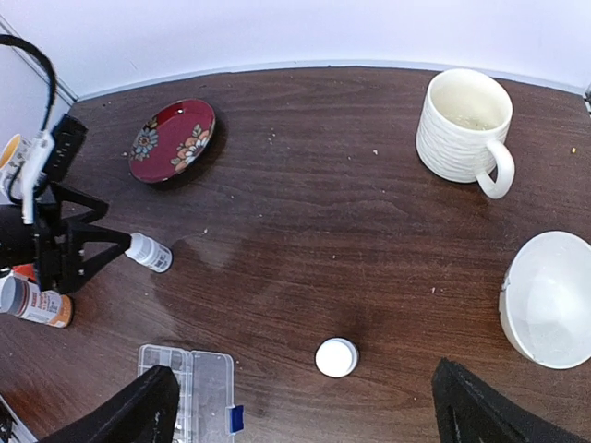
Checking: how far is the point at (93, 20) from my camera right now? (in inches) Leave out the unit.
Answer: 17.2
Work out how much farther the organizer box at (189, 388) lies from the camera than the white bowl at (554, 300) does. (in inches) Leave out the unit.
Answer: 2.2
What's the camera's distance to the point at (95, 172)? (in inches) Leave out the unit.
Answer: 19.1
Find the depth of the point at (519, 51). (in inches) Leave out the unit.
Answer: 13.3
